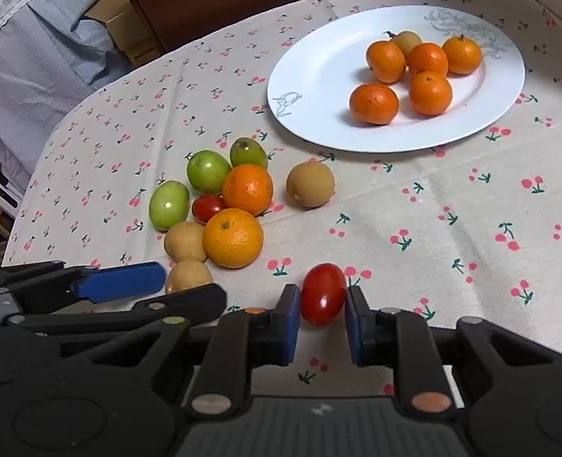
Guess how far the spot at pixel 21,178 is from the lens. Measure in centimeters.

about 72.0 centimeters

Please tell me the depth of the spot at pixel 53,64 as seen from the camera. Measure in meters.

about 0.554 meters

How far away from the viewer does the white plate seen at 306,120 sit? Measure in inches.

about 10.0 inches

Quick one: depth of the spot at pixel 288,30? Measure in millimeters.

about 372 millimeters

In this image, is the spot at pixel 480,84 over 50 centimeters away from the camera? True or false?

false

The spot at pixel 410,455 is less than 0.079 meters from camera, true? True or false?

true

